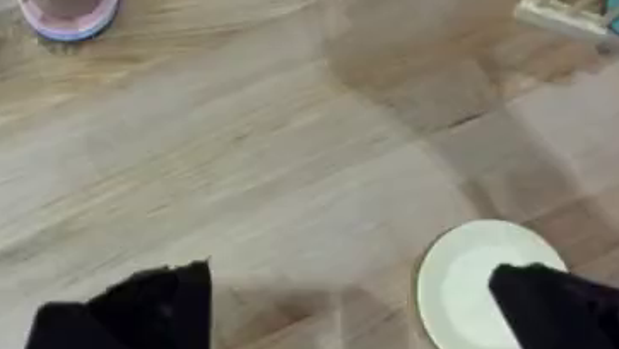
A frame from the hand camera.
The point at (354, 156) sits 50 centimeters from the camera.
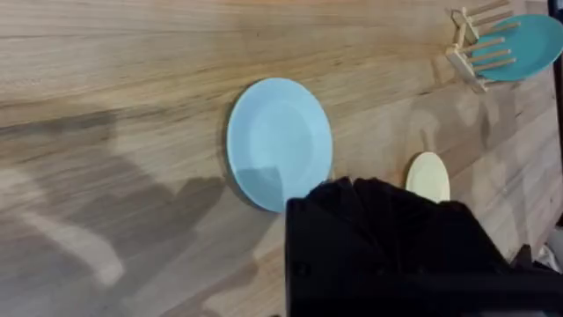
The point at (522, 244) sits 69 centimeters from the camera.
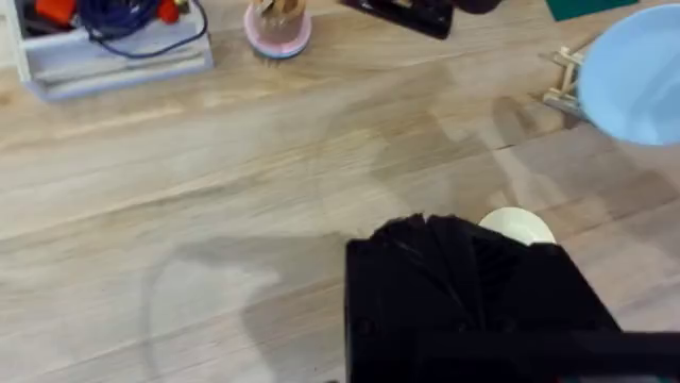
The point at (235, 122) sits 45 centimeters from the camera.
